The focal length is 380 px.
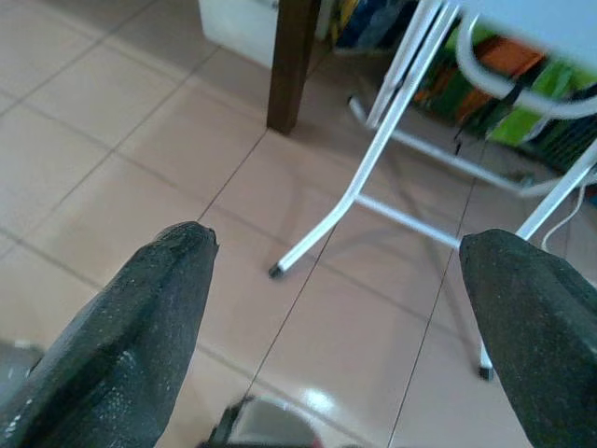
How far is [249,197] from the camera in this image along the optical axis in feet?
3.096

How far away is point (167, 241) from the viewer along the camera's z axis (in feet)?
0.264

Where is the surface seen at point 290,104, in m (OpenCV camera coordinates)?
(-0.015, -0.286, 0.952)

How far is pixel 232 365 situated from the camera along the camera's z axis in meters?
0.768

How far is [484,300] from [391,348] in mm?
804

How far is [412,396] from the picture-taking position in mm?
786

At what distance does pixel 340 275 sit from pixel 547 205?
17.67 inches

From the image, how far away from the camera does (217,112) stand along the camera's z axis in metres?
1.064

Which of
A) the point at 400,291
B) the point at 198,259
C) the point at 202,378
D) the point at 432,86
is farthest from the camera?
the point at 432,86

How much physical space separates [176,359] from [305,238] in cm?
76.8

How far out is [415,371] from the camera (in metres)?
0.811

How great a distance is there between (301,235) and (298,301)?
0.161m

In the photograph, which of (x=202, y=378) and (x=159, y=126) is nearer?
(x=202, y=378)

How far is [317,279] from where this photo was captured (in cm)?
87.4

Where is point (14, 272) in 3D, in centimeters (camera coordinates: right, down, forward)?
(-59.8, 11.7, 79.6)

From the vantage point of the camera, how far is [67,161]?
3.056 ft

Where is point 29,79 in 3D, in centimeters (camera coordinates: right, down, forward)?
(-73.9, -38.0, 104.2)

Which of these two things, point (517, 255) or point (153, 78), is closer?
point (517, 255)

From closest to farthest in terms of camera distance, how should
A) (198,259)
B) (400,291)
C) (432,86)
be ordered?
(198,259) → (400,291) → (432,86)

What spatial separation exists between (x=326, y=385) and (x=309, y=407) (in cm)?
5.5

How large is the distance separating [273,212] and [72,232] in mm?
461

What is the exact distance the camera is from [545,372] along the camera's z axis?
2.63 inches
